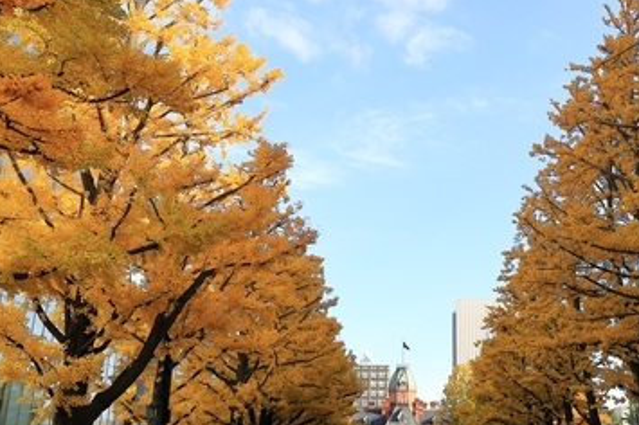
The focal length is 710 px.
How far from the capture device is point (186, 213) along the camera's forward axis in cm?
1113

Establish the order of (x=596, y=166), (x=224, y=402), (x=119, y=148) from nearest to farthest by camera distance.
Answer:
(x=119, y=148) < (x=596, y=166) < (x=224, y=402)

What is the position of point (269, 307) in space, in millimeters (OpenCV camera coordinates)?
(-1108, 2158, 16451)

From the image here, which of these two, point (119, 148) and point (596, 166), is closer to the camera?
point (119, 148)

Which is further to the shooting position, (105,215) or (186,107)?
(105,215)

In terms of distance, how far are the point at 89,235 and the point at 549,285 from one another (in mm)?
9829

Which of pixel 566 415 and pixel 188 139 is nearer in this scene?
pixel 188 139

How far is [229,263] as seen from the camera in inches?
539

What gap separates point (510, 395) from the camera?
1219 inches

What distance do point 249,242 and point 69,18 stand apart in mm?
6815

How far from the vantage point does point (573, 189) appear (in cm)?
1814

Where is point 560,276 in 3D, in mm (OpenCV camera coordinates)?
(5337, 1417, 15230)

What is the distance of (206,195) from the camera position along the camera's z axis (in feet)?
47.0

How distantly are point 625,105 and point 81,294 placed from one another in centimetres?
1042

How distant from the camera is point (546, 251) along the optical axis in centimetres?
1715

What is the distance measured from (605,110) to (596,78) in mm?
1905

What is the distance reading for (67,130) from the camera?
6.91 meters

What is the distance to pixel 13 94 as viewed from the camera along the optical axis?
6.51 m

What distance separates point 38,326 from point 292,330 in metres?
18.0

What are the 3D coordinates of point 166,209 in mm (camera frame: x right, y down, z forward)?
(-2268, -29, 11201)

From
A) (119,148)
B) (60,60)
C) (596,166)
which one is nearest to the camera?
(60,60)

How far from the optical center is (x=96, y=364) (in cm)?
1334

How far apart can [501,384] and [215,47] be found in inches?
904
